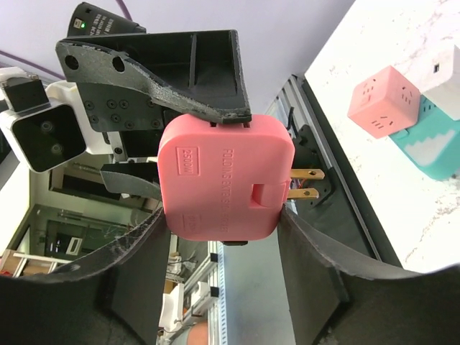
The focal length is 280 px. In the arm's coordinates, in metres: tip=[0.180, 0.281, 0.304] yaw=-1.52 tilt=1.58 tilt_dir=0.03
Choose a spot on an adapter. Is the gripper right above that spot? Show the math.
Adapter: pixel (440, 82)
Where the gripper would land: right of the picture
Gap right in the picture ≈ 0.080 m (measured in the arm's xy plane; from this camera angle, the point appears left of the landing spot)
Gap up in the picture ≈ 0.159 m
Picture right, in the arm's axes = (cos(yaw), sin(yaw)) = (cos(-1.52), sin(-1.52)) = (0.051, -0.999)
Picture up, in the arm's axes = (-sin(yaw), cos(yaw)) = (0.999, 0.051)
Move = gap right · picture right + gap up · picture up = 0.080 · (0.051, -0.999) + 0.159 · (0.999, 0.051) = (0.163, -0.072) m
Goal = tip + move = (0.180, 0.281) + (0.163, -0.072) = (0.343, 0.209) m
Distance to move = √(0.163² + (-0.072)²) = 0.178 m
Lined up (within 0.02 m)? 0.178 ≥ 0.02, so no
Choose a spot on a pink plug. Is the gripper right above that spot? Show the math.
Pink plug: pixel (384, 107)
Where the gripper would land: right of the picture
Gap right in the picture ≈ 0.022 m (measured in the arm's xy plane; from this camera angle, the point appears left of the landing spot)
Gap up in the picture ≈ 0.199 m
Picture right, in the arm's axes = (cos(yaw), sin(yaw)) = (cos(-1.52), sin(-1.52)) = (0.051, -0.999)
Picture up, in the arm's axes = (-sin(yaw), cos(yaw)) = (0.999, 0.051)
Move = gap right · picture right + gap up · picture up = 0.022 · (0.051, -0.999) + 0.199 · (0.999, 0.051) = (0.200, -0.012) m
Goal = tip + move = (0.180, 0.281) + (0.200, -0.012) = (0.380, 0.269) m
Distance to move = √(0.200² + (-0.012)²) = 0.200 m
Lined up (within 0.02 m)? 0.200 ≥ 0.02, so no
